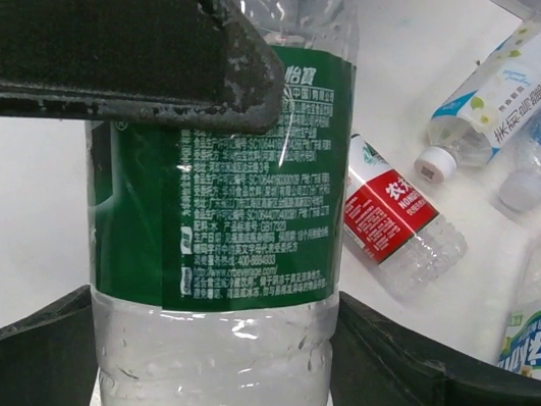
> Would the bottle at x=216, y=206 be close enough for the gripper if its fingertips can move just 100 mm?
Yes
> To reach the white cap at x=435, y=163, does the bottle need to go left or right, judging by the image?
Right
> Which way, closer to the camera or farther from it, must the bottle be carried to arrive at the white cap at x=435, y=163?
Farther
